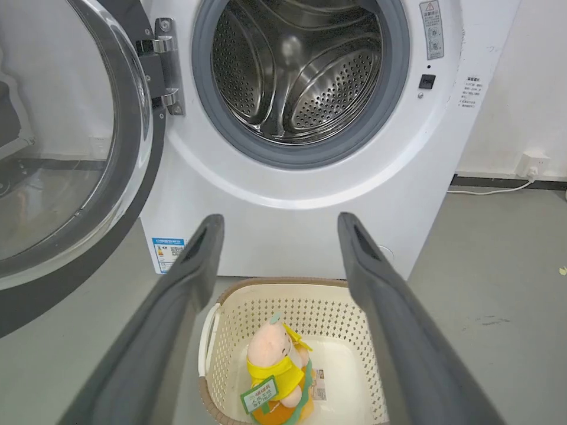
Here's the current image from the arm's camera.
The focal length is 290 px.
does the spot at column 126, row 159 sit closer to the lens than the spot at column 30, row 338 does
yes
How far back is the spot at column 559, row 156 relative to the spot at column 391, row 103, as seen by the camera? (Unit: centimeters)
61.0 centimeters
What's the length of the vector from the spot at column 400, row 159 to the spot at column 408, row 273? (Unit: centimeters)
30.5 centimeters
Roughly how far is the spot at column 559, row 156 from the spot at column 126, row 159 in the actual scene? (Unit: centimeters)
148.6 centimeters
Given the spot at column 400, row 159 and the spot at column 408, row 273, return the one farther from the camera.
the spot at column 408, row 273
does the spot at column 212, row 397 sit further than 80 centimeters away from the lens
no
